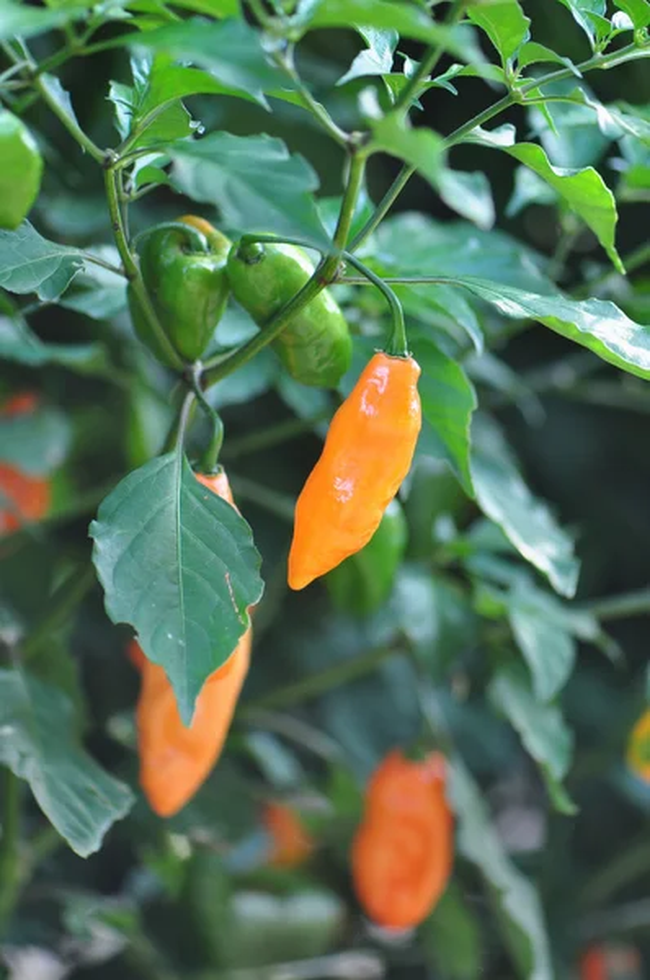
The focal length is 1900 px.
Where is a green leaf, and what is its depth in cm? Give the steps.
Position in the image: (175, 572)
Edge pixels: (149, 464), (188, 722)
Span in pixels = √((188 - 149)² + (722 - 464)²) = 261 px
Real span ≈ 6.7 cm
Depth = focal length · real span / span in pixels = 1900 · 6.7 / 261 = 48.8 cm
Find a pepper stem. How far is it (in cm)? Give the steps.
Position in the image: (396, 309)
Edge pixels: (348, 252), (409, 356)
Span in pixels = √((409 - 348)² + (356 - 252)²) = 121 px
Real span ≈ 3.2 cm
Depth = focal length · real span / span in pixels = 1900 · 3.2 / 121 = 50.2 cm
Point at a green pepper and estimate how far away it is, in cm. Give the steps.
Position in the image: (182, 286)
Edge pixels: (172, 366), (190, 216)
Span in pixels = √((190 - 172)² + (366 - 216)²) = 151 px
Real span ≈ 4.1 cm
Depth = focal length · real span / span in pixels = 1900 · 4.1 / 151 = 51.6 cm
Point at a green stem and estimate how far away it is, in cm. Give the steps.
Position in the image: (134, 267)
Edge pixels: (105, 167), (178, 369)
Span in pixels = √((178 - 105)² + (369 - 167)²) = 215 px
Real span ≈ 5.7 cm
Depth = focal length · real span / span in pixels = 1900 · 5.7 / 215 = 50.4 cm
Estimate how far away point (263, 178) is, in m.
0.445
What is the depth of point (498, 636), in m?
0.757
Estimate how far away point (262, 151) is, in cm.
45.5
